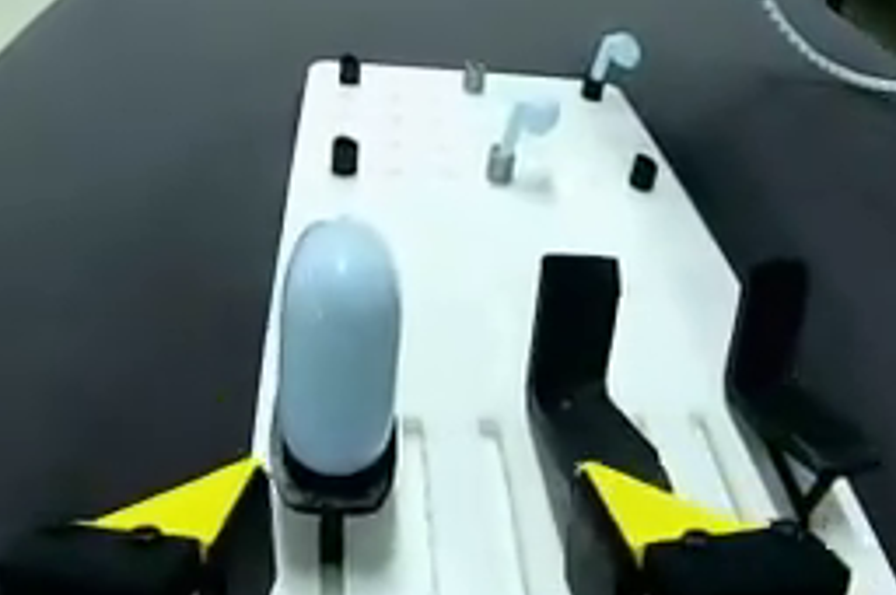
the case at (337, 362) width across (cm):
2.3
lens-to-case at (337, 362) distance (cm):
13.4
